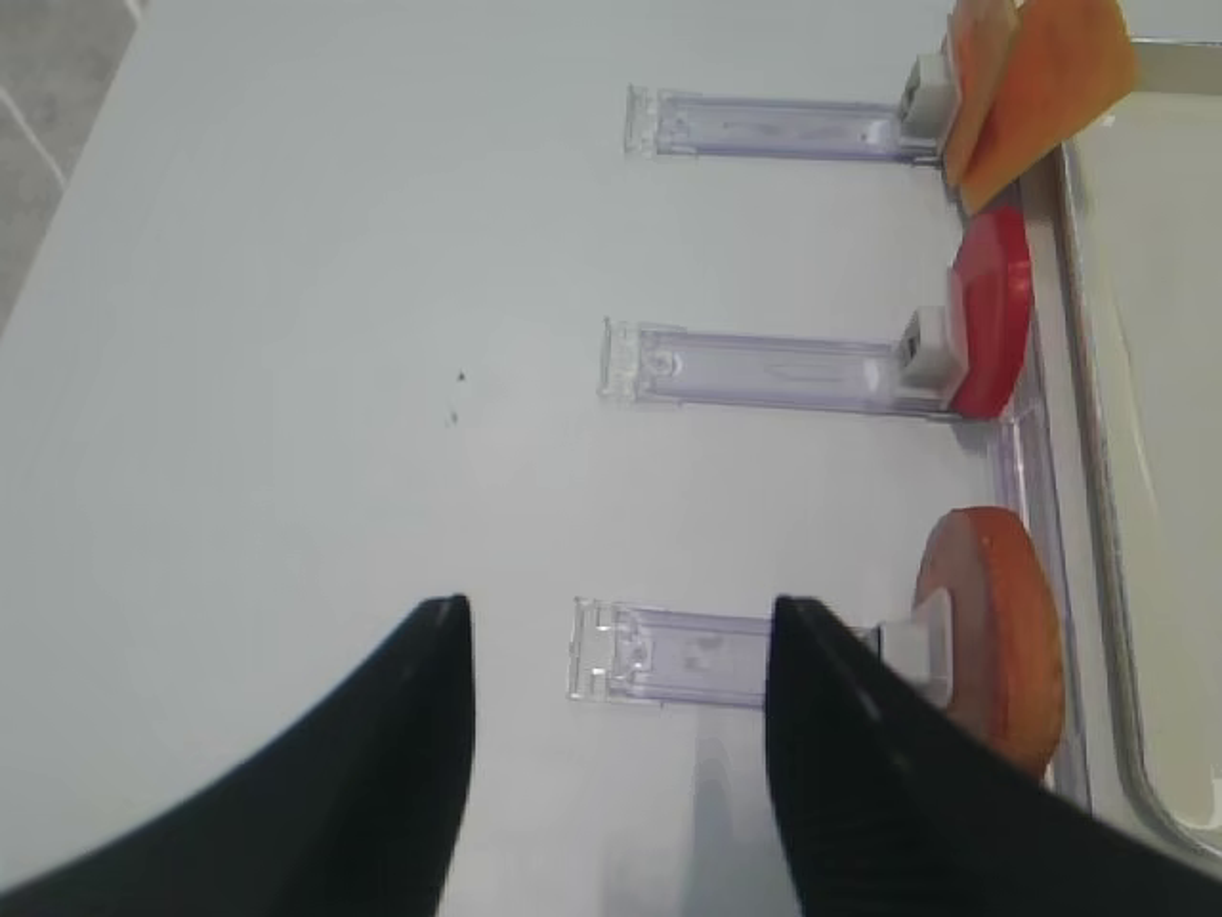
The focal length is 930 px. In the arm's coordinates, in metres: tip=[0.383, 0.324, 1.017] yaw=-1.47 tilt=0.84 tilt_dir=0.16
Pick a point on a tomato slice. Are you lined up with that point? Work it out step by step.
Tomato slice: at (993, 316)
Going straight down, the gripper lands at: (659, 797)
Gap right in the image ≈ 0.128 m
Gap up in the image ≈ 0.156 m
Image right, in the arm's axes = (cos(yaw), sin(yaw)) = (cos(-1.47), sin(-1.47)) = (0.101, -0.995)
Image up, in the arm's axes = (-sin(yaw), cos(yaw)) = (0.995, 0.101)
Move = gap right × image right + gap up × image up = 0.128 × (0.101, -0.995) + 0.156 × (0.995, 0.101) = (0.168, -0.112) m
Goal = tip + move = (0.383, 0.324) + (0.168, -0.112) = (0.551, 0.212) m
Distance to move = √(0.168² + (-0.112)²) = 0.202 m
Lined up (within 0.02 m)? 0.202 ≥ 0.02, so no
